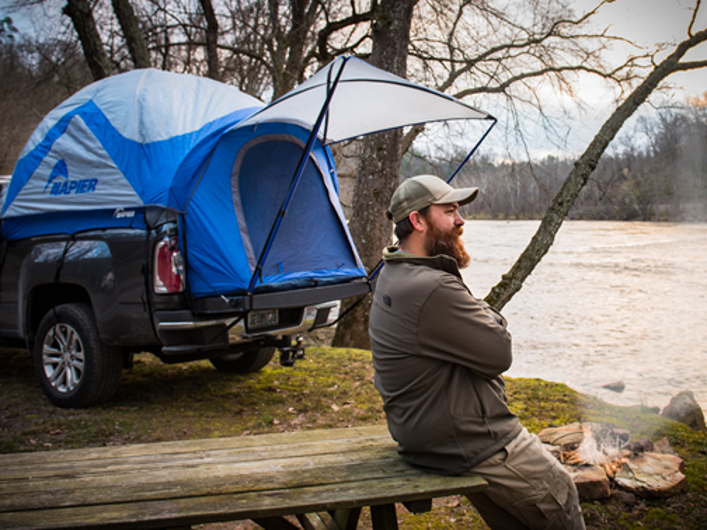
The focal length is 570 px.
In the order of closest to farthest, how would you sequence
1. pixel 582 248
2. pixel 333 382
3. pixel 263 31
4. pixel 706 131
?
pixel 333 382
pixel 706 131
pixel 263 31
pixel 582 248

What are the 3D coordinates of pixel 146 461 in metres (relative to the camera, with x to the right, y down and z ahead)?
(-0.90, 0.85, 2.46)

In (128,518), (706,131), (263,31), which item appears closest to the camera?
(128,518)

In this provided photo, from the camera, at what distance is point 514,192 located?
9.94m

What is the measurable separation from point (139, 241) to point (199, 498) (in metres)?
2.63

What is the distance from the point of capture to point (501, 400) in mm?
2297

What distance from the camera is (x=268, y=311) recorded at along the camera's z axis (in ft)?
14.8

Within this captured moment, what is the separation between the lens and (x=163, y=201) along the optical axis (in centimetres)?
427

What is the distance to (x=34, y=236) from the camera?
4939mm

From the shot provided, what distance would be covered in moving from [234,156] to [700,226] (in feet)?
99.6

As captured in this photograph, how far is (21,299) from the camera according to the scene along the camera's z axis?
16.3 feet

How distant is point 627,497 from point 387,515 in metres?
1.75

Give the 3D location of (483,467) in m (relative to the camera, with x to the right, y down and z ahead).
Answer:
(0.50, 0.78, 2.22)

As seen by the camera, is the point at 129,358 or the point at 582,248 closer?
the point at 129,358

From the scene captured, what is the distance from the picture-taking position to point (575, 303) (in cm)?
1695

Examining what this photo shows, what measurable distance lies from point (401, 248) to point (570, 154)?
6.89 meters

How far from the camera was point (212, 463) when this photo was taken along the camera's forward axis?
2.44 metres

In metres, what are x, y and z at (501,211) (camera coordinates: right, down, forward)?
(2.75, -1.00, 10.74)

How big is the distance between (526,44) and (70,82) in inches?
350

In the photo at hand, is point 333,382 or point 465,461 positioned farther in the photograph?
point 333,382

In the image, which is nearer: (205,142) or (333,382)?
(205,142)

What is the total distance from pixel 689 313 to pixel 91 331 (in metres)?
15.3

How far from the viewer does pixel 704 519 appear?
3133mm
